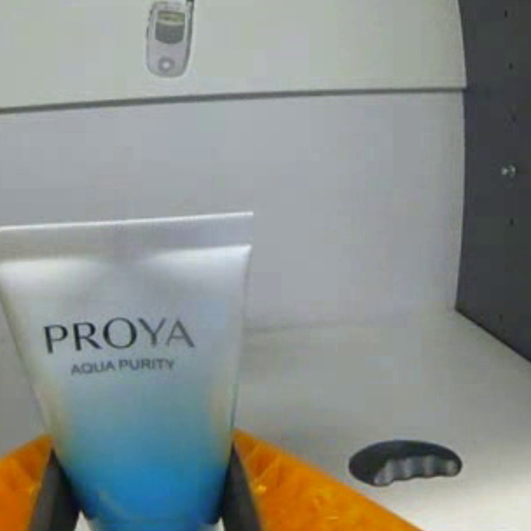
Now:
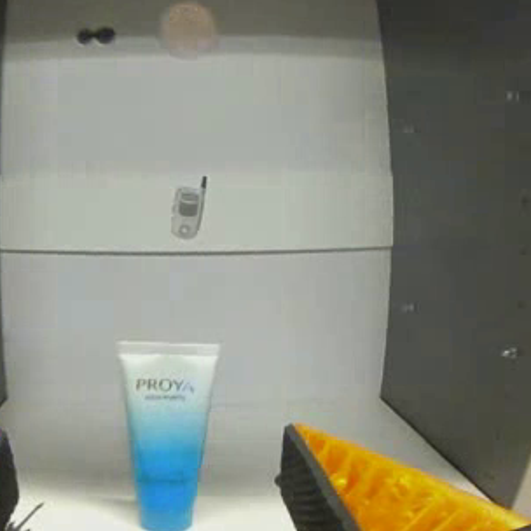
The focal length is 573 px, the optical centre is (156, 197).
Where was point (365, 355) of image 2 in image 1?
[433, 248]
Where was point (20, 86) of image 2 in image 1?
out of view
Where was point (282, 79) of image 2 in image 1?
out of view
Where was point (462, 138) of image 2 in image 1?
out of view
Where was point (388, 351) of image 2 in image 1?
[465, 242]
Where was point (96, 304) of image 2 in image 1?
[42, 186]
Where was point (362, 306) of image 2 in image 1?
[429, 176]
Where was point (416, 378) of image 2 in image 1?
[524, 276]
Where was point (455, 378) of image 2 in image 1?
out of view
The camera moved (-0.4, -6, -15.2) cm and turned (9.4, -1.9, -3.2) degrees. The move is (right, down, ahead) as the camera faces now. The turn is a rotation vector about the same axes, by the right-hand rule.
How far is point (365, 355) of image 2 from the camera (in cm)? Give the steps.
Same point in image 1: (433, 248)
Lens distortion: too large to triangulate
Depth ≈ 45.3 cm
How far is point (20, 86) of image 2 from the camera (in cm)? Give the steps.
Same point in image 1: out of view, so can't triangulate
Depth ≈ 48.5 cm
